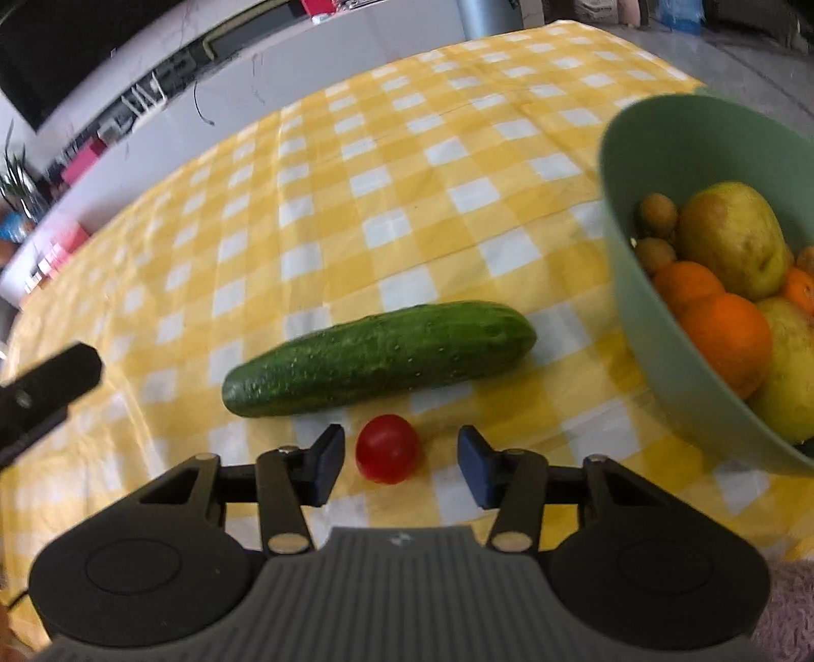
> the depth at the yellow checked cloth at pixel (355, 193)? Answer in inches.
From where the picture was taken, the yellow checked cloth at pixel (355, 193) is about 10 inches away.
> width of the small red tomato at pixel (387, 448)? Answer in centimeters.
To fit around the small red tomato at pixel (387, 448), the fingers should spread 3 centimeters.
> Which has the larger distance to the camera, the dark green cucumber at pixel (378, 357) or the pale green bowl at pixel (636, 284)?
Between the dark green cucumber at pixel (378, 357) and the pale green bowl at pixel (636, 284), the more distant from the lens is the dark green cucumber.
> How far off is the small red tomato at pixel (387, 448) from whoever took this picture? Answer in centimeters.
The small red tomato at pixel (387, 448) lies at roughly 15 centimeters from the camera.
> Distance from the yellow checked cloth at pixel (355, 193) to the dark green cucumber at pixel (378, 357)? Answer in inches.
The distance of the dark green cucumber at pixel (378, 357) from the yellow checked cloth at pixel (355, 193) is about 6 inches.
